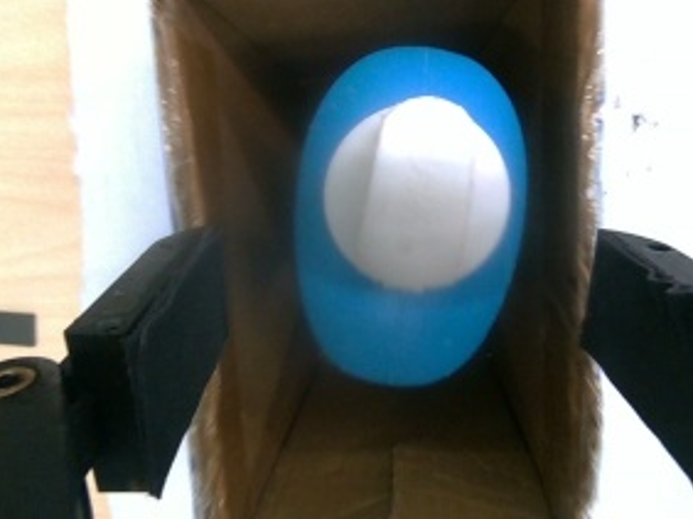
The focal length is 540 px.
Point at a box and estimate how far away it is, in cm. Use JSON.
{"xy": [283, 1], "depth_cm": 14.5}
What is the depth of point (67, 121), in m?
0.32
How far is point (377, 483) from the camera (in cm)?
16.1
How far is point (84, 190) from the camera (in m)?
0.31
